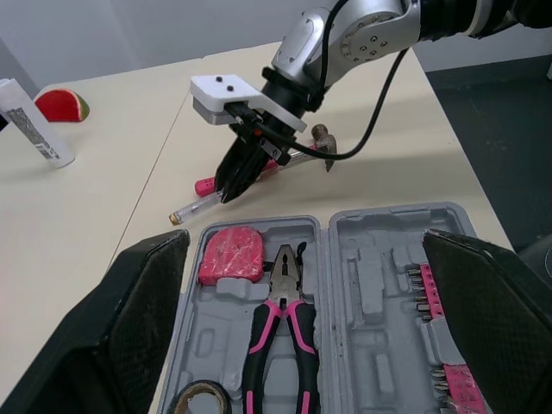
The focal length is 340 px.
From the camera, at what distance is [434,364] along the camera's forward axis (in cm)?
22.2

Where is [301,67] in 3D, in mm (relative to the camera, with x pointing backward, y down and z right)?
(-296, -122, 19)

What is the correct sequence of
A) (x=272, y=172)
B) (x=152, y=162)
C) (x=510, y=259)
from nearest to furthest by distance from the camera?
(x=510, y=259) → (x=272, y=172) → (x=152, y=162)

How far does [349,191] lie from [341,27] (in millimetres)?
161

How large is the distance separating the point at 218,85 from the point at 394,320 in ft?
0.744

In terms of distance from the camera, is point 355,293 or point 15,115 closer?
point 355,293

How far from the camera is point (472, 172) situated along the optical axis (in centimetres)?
34.9

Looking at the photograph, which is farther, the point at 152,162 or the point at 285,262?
the point at 152,162

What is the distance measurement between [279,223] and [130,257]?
9.99 inches

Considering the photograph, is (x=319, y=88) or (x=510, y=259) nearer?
(x=510, y=259)

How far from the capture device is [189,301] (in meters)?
0.287

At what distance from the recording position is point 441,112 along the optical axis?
42.6cm

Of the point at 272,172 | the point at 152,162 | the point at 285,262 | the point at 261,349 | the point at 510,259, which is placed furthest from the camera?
the point at 152,162

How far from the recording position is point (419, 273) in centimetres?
26.8

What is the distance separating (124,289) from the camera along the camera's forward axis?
64 millimetres

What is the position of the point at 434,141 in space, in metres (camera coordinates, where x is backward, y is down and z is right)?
(-0.392, -0.075, 0.180)

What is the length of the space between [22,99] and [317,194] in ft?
1.360

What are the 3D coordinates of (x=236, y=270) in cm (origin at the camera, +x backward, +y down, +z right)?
(-29.6, 5.6, -3.7)

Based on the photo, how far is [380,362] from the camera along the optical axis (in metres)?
0.231

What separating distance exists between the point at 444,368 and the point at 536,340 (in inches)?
7.43

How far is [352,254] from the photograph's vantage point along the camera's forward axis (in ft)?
0.963

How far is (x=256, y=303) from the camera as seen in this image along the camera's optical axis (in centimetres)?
28.3

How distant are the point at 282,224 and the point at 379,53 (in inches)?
6.80
